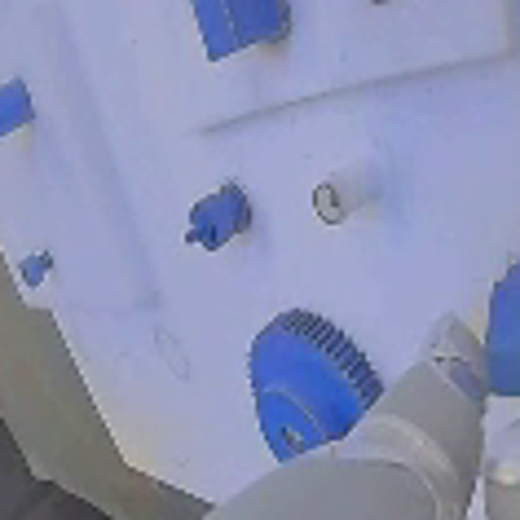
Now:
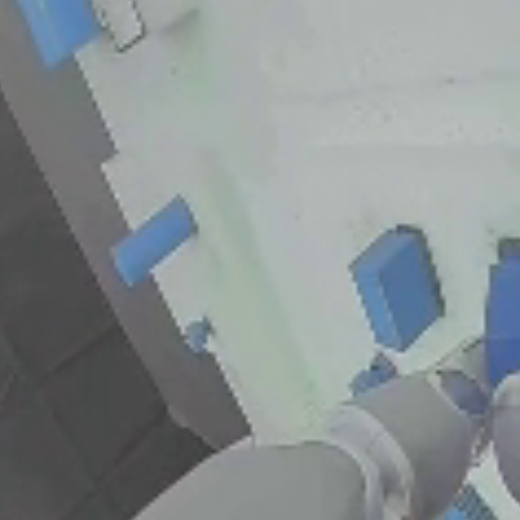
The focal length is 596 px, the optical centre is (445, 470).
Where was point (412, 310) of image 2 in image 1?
[248, 5]
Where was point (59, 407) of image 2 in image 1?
out of view
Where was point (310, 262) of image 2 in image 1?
[147, 92]
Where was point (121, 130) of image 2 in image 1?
out of view
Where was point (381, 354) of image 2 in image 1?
[223, 180]
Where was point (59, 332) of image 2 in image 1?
out of view
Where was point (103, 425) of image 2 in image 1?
out of view
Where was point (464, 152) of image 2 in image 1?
out of view
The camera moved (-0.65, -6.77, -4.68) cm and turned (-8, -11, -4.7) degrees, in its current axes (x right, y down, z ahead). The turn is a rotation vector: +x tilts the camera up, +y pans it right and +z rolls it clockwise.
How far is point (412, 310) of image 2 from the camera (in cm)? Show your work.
In image 1: (248, 5)
Lens distortion: too large to triangulate
Depth ≈ 15.3 cm
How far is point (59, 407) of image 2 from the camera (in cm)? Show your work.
In image 1: out of view, so can't triangulate
Depth ≈ 102.3 cm
